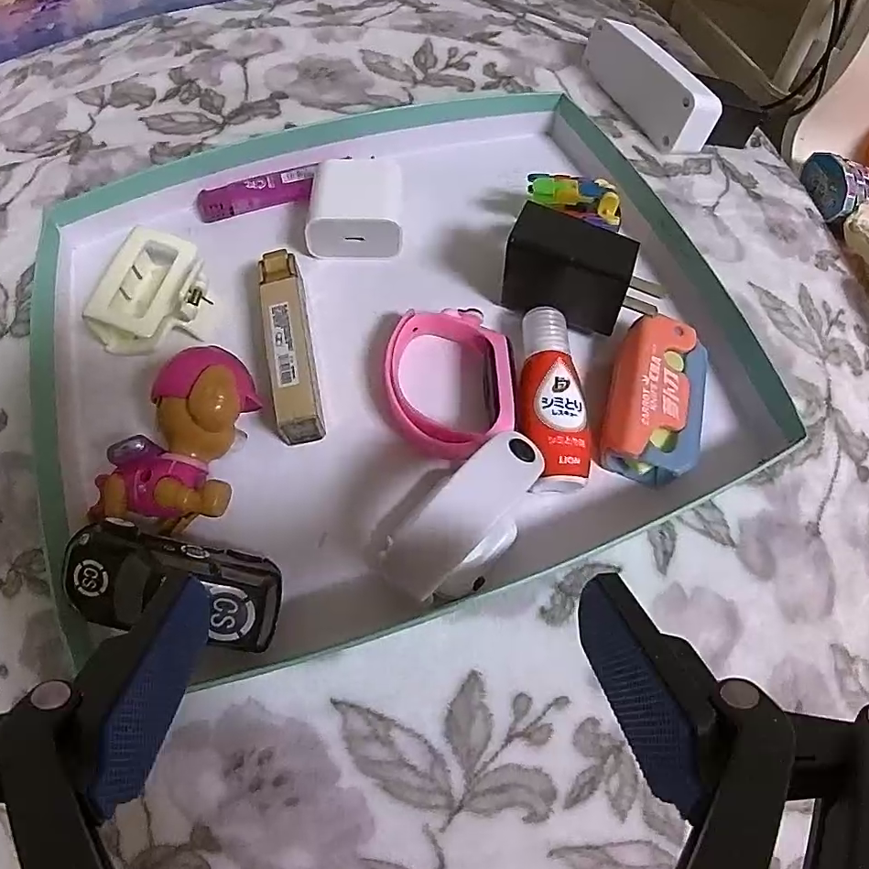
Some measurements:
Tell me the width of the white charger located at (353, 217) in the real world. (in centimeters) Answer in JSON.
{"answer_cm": 4}
